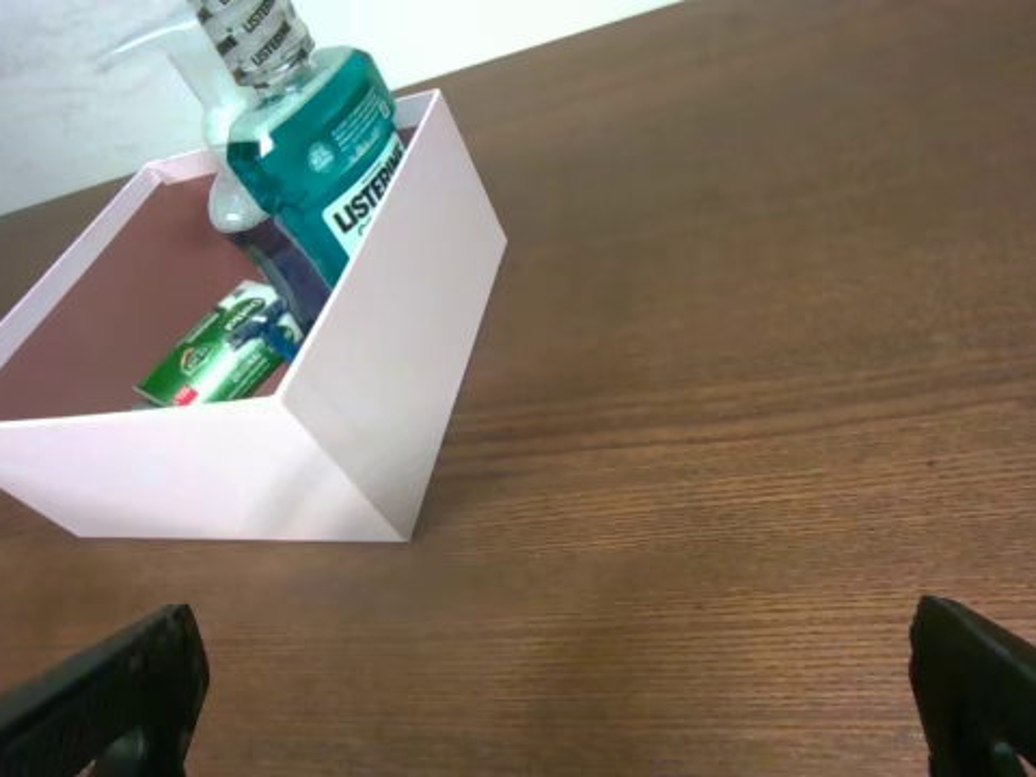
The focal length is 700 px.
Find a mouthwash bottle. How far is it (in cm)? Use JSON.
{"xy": [314, 152], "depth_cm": 26.6}
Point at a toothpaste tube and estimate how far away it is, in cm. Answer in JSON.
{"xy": [223, 359], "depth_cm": 36.5}
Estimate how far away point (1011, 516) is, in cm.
21.3
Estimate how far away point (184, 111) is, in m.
0.64
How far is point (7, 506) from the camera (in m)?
0.39
